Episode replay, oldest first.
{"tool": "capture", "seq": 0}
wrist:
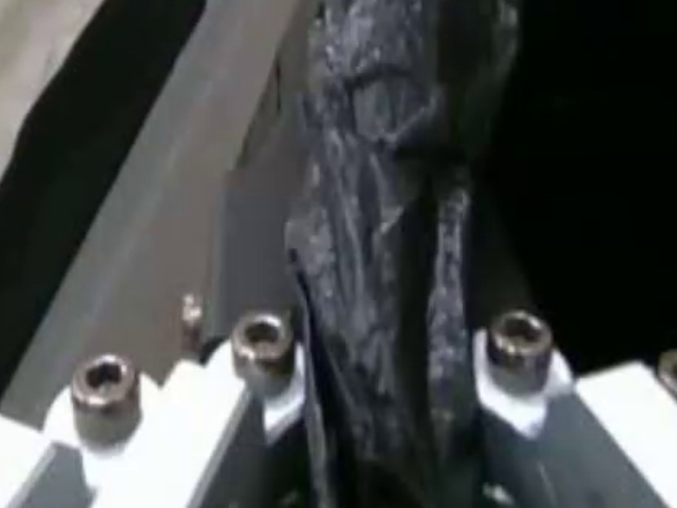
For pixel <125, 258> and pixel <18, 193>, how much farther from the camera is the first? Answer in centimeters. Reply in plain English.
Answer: 7.3 centimeters farther.
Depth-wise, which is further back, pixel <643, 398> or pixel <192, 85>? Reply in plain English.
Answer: My answer is pixel <192, 85>.
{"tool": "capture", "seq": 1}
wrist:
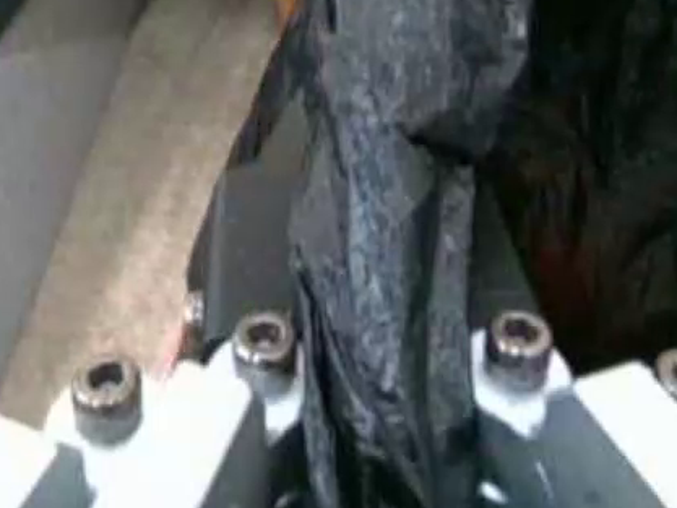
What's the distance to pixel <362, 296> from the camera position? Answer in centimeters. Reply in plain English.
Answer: Depth: 9.7 centimeters.
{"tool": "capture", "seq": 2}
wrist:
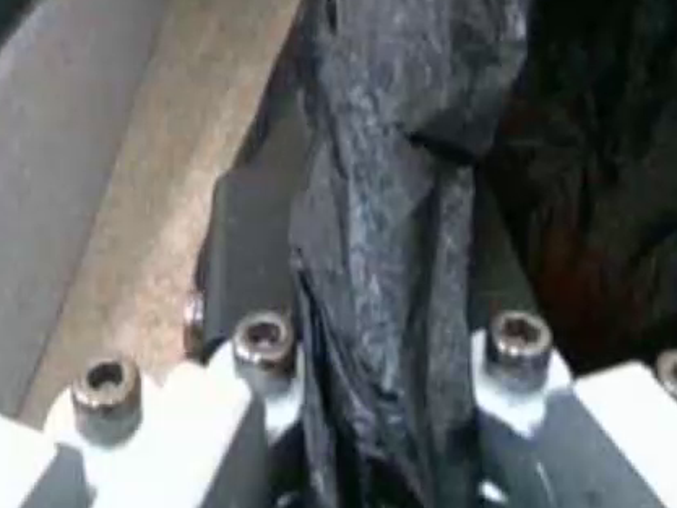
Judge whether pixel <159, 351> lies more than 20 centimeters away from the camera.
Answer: yes
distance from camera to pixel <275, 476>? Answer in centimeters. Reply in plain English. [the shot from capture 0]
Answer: 9.8 centimeters or so.
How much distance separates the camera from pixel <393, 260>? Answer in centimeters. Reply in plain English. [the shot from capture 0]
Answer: Around 9.9 centimeters.
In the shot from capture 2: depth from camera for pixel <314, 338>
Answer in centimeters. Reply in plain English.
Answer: Roughly 9.9 centimeters.
